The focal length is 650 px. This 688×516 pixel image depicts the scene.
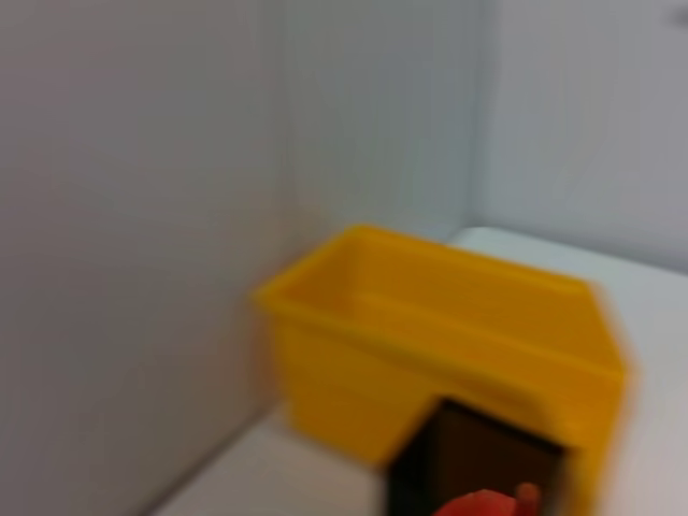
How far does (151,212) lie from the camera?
1.119 ft

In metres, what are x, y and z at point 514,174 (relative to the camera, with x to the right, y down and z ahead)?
(0.221, -0.107, 0.817)

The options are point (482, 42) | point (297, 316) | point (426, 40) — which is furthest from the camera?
point (482, 42)

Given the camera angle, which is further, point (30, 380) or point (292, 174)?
point (292, 174)

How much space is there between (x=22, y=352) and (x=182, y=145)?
0.424 ft

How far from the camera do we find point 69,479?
0.342m

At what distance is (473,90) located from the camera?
2.302 ft

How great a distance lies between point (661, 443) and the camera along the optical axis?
0.482 meters

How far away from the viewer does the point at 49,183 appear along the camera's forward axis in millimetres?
287

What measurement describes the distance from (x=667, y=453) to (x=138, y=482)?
363 mm

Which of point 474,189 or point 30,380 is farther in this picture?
point 474,189

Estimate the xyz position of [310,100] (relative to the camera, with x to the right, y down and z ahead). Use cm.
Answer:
(-1.8, -10.8, 44.2)

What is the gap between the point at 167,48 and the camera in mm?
326

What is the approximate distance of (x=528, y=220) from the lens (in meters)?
0.830

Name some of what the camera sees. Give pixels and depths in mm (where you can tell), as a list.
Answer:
- orange (484, 505)
- pen holder (472, 461): 359 mm
- trash can (452, 356)

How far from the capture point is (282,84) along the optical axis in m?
0.412

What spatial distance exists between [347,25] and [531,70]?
369 mm

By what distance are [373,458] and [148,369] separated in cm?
17.2
